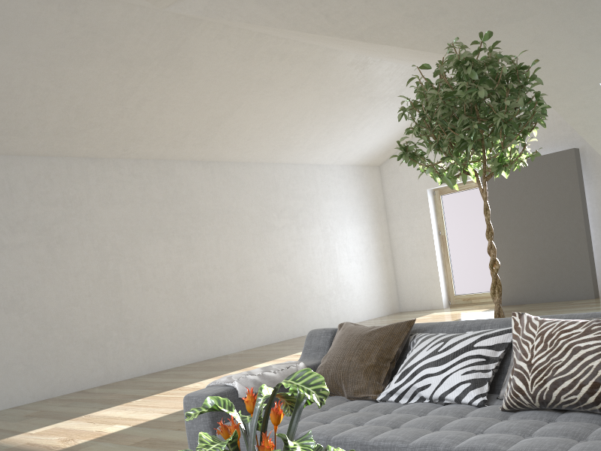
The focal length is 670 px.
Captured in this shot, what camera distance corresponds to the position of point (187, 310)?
30.1 ft

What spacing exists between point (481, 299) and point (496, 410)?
9.36 metres

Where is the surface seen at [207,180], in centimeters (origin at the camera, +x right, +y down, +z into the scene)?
(-131, -63, 975)

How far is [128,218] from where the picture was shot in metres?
8.79

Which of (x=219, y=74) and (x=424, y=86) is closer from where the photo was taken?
(x=424, y=86)

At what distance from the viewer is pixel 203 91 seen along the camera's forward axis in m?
8.21

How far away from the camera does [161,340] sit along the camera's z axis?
8834 millimetres

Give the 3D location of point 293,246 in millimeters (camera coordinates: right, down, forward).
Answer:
(-109, 345, 10713)

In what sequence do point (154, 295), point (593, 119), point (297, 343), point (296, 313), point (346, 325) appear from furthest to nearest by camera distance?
point (296, 313) → point (297, 343) → point (154, 295) → point (593, 119) → point (346, 325)

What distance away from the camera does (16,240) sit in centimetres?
780

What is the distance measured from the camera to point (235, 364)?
8.25m

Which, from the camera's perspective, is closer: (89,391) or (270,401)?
(270,401)

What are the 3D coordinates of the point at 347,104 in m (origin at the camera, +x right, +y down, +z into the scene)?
(0.69, -1.77, 9.87)

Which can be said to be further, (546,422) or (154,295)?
(154,295)

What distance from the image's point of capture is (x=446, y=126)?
305 cm

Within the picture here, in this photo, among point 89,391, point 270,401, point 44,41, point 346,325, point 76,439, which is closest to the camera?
point 270,401

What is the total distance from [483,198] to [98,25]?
467 cm

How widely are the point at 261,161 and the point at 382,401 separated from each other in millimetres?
7950

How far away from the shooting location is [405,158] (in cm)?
328

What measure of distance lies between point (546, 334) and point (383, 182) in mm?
10378

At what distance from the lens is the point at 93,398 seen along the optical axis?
7.16 metres

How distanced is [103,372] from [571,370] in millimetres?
7076

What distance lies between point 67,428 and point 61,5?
365 cm
